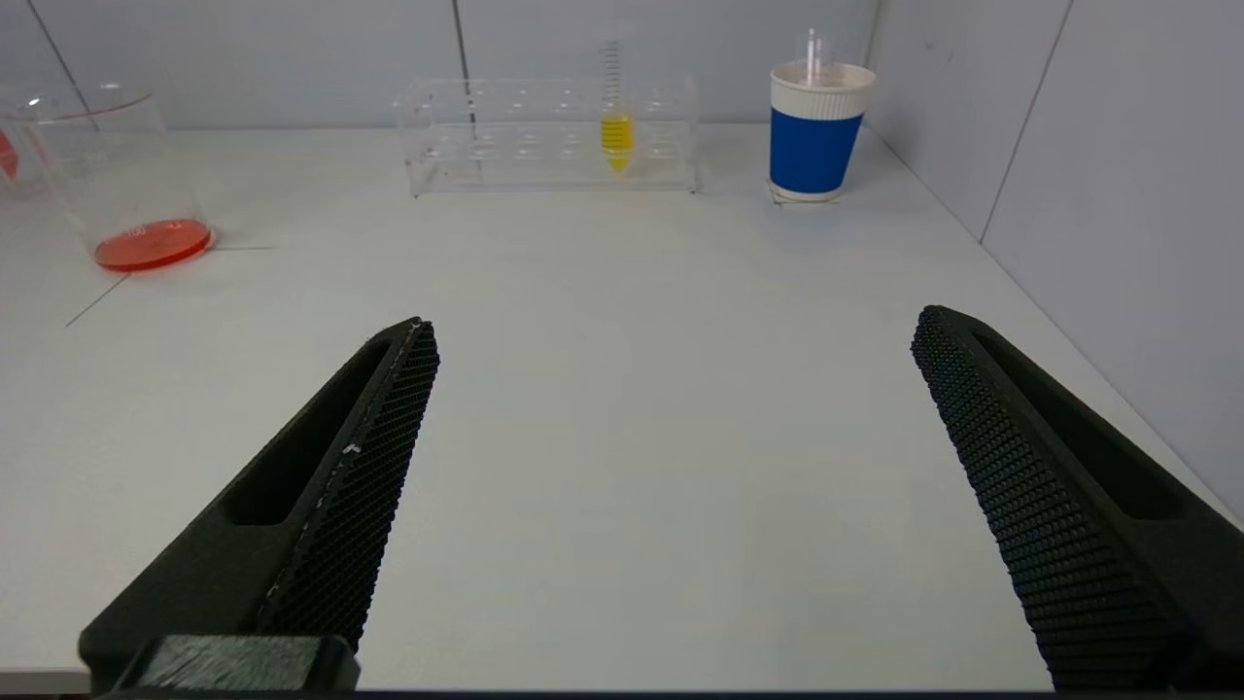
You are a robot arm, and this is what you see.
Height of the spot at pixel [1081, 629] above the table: 0.140 meters
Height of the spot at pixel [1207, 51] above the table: 0.149 meters
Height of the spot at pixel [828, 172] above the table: 0.025 meters
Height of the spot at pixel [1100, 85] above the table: 0.122 meters
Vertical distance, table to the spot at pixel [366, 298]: 0.000 meters
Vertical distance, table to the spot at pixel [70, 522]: 0.000 meters
